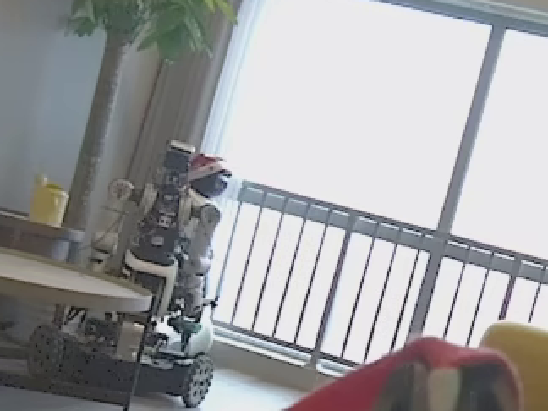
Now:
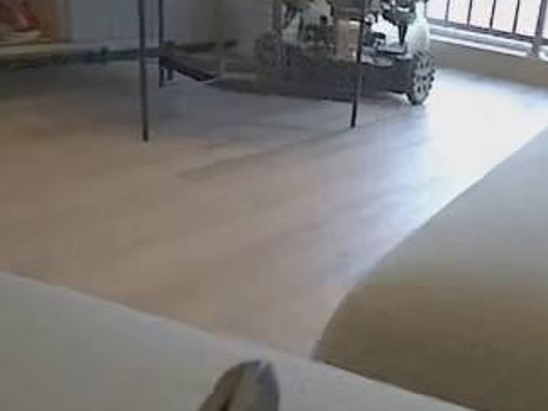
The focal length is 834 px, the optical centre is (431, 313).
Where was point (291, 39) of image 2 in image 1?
[71, 332]
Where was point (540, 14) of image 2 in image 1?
[319, 331]
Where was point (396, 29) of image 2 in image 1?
[180, 335]
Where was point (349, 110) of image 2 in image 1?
out of view
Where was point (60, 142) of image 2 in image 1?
out of view
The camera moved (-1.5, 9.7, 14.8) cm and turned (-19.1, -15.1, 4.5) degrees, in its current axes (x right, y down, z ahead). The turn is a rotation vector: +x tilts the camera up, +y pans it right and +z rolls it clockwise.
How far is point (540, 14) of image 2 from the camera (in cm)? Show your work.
Same point in image 1: (319, 331)
Lens distortion: small
With the camera's turn undone = (319, 331) rotated by (19.1, 15.1, -4.5) degrees = (532, 43)
Parallax in y = 43 − 14 = 29 px
Pixels from centre = 43 − 313 = -270 px
Depth = (focal length × move down − pixels from centre × move ahead) / parallax = (834 × 9.7 − (-270) × 14.8) / 29 = (8089.8 − (-3996)) / 29 = 12085.8 / 29 = 416.8 cm
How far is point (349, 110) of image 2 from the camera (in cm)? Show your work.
Same point in image 1: out of view, so can't triangulate
Depth ≈ 296.3 cm
